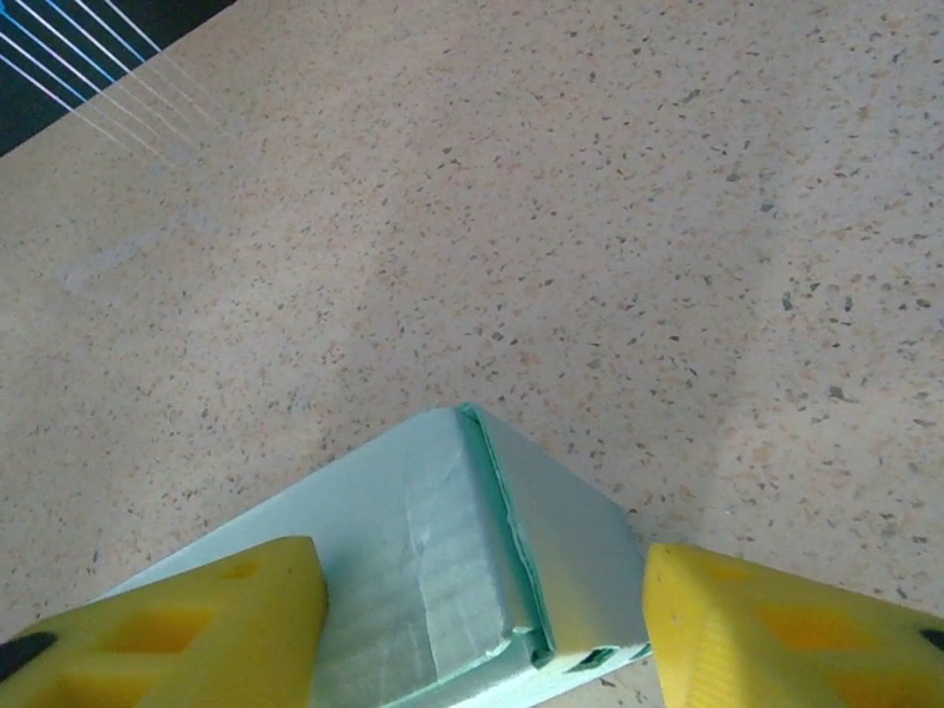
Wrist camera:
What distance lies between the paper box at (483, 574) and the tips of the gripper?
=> 1.0 cm
